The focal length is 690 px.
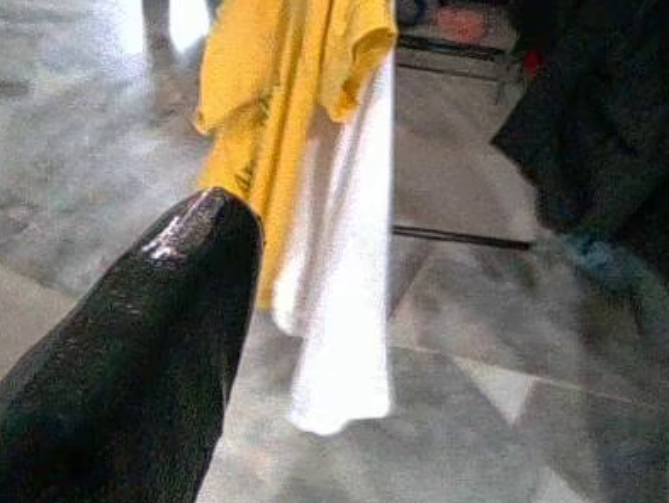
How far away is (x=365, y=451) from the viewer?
96.9 cm

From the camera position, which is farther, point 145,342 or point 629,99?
point 629,99

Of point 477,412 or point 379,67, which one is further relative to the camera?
point 477,412

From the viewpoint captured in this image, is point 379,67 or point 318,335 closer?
point 379,67

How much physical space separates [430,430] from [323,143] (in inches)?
21.64

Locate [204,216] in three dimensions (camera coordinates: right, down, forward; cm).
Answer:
(-1.6, -0.5, 9.1)

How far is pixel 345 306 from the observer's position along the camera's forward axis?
638 mm

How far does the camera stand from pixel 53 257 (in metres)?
1.187

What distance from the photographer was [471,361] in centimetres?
109.2

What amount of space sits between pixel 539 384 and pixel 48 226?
86.0 centimetres

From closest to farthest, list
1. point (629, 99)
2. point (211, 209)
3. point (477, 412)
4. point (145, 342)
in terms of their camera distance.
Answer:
point (145, 342), point (211, 209), point (629, 99), point (477, 412)

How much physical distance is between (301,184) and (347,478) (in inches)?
18.57

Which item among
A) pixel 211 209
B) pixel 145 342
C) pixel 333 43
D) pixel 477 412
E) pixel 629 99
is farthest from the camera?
pixel 477 412

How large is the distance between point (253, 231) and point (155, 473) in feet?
0.125

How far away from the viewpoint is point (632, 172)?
0.618 meters

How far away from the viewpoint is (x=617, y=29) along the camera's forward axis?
1.969 feet

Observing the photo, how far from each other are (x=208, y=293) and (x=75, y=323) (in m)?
0.014

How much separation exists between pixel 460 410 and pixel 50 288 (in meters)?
0.662

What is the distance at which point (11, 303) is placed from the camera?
1110mm

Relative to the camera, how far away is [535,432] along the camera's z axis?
3.299ft

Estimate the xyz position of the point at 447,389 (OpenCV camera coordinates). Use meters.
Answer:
(0.173, 0.209, 1.049)

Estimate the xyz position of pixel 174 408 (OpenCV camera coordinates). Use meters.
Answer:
(-0.016, 0.016, 0.074)

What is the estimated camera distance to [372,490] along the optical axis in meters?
0.929
